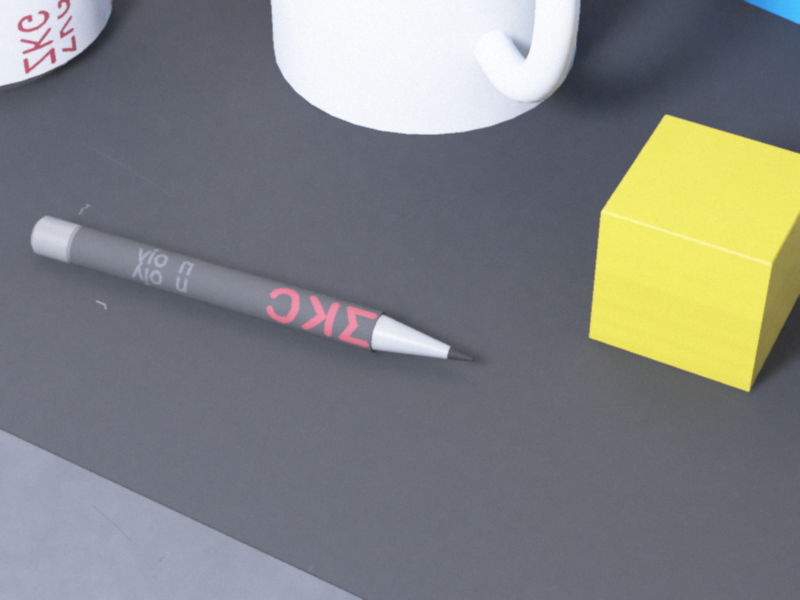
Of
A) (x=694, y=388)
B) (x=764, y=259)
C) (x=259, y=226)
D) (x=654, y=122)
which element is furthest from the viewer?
(x=654, y=122)

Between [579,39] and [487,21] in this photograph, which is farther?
[579,39]

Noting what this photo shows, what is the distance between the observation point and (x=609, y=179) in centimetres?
47.6

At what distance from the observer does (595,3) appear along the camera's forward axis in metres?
0.532

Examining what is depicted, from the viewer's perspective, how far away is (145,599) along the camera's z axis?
148.4cm

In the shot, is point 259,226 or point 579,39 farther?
point 579,39

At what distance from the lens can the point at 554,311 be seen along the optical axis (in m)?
0.440

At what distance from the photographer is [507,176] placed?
47.6 cm

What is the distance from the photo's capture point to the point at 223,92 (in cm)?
50.2

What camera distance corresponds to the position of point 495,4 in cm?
46.6

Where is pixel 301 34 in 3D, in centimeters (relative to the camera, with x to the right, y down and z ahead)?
(-2.5, -6.8, 48.6)

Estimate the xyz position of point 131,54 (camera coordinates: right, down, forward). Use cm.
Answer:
(-7.3, -6.7, 51.4)

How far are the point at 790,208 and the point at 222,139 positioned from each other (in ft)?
0.503

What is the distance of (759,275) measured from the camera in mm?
398

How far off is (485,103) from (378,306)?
0.073 metres

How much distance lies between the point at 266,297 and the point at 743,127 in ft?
0.461

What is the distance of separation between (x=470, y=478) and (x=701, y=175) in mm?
84
